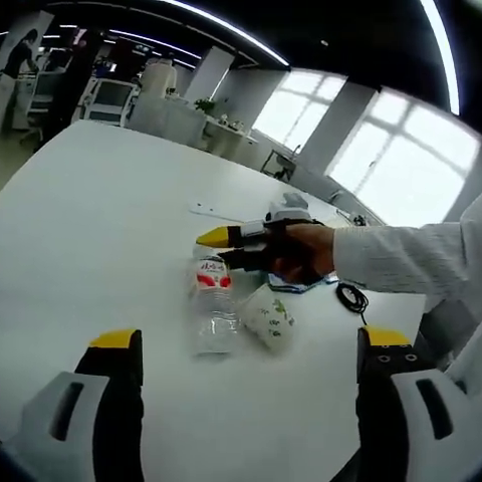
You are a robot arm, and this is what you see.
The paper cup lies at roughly 258 mm from the camera.
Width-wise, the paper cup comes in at 56 mm.
